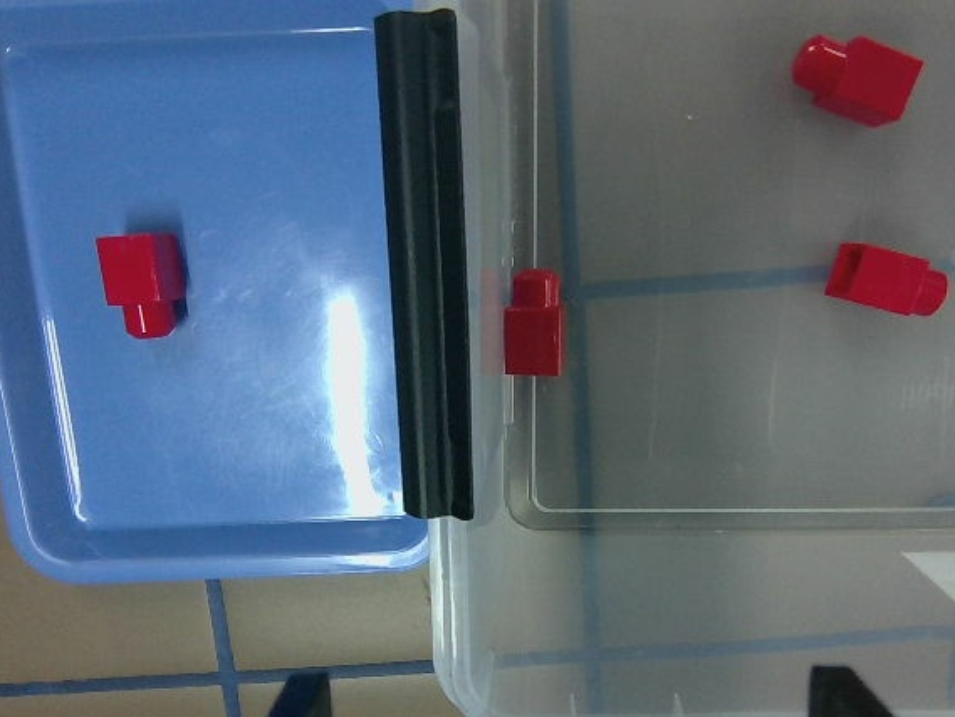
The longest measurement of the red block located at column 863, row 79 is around 6 cm.
